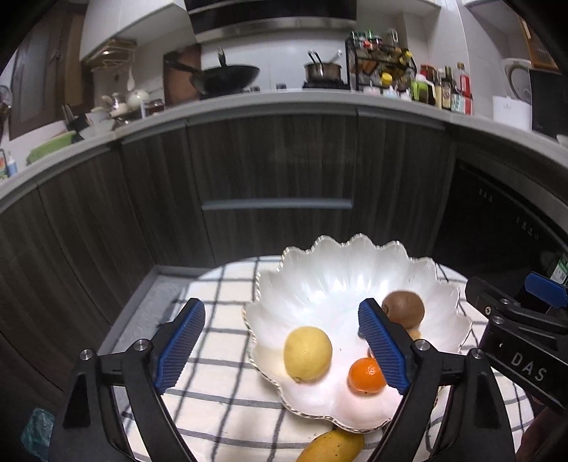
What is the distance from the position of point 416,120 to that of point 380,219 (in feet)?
1.36

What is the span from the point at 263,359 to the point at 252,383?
5.5cm

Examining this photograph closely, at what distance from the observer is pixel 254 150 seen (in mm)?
702

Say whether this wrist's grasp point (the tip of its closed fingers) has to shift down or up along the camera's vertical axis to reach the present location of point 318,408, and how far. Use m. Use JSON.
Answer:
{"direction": "down", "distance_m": 0.130}

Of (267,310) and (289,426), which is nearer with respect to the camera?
(289,426)

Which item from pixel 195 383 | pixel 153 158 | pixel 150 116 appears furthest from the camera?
pixel 153 158

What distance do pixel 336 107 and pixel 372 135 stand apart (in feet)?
0.50

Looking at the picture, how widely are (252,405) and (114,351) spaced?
90.5cm

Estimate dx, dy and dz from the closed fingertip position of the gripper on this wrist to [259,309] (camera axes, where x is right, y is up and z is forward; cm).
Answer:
(-2.7, -4.9, 13.0)

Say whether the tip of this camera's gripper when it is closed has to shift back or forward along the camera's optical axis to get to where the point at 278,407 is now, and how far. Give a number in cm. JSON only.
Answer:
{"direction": "forward", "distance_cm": 6.5}

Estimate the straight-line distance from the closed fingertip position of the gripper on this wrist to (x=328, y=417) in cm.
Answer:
12.6

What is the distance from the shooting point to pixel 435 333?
22.3cm

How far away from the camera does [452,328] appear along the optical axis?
7.88 inches

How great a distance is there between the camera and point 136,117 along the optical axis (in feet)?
3.09

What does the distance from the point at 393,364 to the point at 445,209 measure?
0.90 metres

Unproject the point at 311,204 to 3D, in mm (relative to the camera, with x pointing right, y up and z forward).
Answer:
(109, 138, 790)

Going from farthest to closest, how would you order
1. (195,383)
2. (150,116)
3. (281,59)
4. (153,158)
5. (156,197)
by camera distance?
(281,59), (156,197), (153,158), (150,116), (195,383)

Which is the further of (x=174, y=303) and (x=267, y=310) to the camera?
(x=174, y=303)

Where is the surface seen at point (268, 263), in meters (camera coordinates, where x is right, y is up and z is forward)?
(-0.024, -0.040, 0.418)

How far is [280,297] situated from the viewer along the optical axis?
0.978 ft

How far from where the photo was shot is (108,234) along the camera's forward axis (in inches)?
27.89

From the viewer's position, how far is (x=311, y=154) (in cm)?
69.4

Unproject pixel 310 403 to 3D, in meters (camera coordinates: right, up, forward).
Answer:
(0.029, -0.165, 0.177)

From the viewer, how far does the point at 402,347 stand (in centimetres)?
6.7

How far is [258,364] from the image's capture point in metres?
0.19

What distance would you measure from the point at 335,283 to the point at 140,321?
0.97m

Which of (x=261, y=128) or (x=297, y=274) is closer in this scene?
(x=297, y=274)
